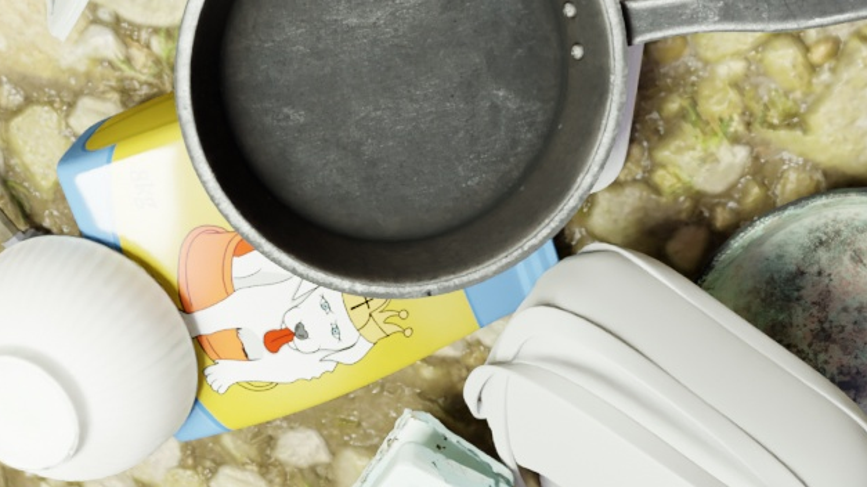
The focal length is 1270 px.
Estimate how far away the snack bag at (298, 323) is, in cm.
61.6
